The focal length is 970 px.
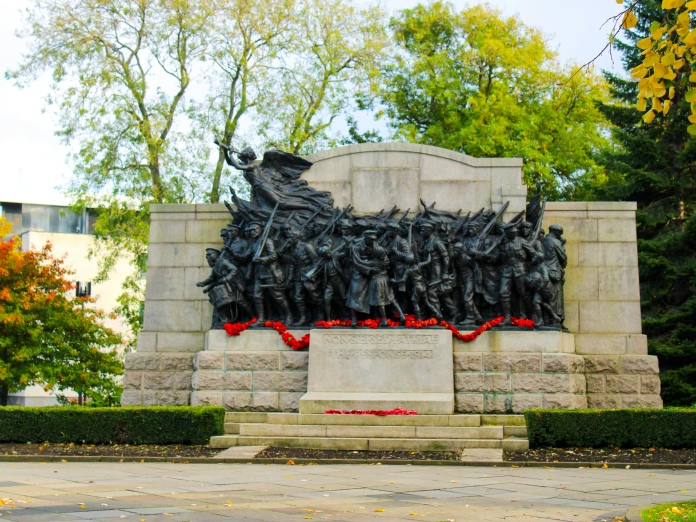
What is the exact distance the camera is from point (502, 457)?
16501 millimetres

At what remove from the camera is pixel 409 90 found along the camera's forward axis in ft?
140

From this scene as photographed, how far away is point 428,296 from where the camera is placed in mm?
21256

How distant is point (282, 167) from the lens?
23119mm

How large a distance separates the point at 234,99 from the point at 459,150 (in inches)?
385

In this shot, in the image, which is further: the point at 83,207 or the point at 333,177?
the point at 83,207

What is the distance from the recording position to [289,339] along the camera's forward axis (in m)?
21.5

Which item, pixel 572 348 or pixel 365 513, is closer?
pixel 365 513

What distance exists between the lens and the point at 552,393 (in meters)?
20.8

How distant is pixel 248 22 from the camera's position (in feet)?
116

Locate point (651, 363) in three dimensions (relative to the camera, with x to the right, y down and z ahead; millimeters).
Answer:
(6898, 2330, 21898)

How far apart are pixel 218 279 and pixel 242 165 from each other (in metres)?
3.05

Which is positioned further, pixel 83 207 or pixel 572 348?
pixel 83 207

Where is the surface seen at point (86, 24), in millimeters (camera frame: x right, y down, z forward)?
(-9338, -8445, 34523)

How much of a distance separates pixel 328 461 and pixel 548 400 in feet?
21.3

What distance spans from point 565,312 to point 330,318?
218 inches

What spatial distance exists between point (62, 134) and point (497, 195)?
19.0 metres

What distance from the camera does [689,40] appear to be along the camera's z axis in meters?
9.15

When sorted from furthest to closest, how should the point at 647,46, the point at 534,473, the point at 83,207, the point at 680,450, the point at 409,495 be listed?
1. the point at 83,207
2. the point at 680,450
3. the point at 534,473
4. the point at 409,495
5. the point at 647,46

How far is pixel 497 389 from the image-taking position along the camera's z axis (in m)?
20.9

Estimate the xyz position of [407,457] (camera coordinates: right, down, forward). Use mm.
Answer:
(1012, 3343, 16416)

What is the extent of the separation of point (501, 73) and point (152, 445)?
90.9ft

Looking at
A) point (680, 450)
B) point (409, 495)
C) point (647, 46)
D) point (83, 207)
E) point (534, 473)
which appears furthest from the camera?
point (83, 207)
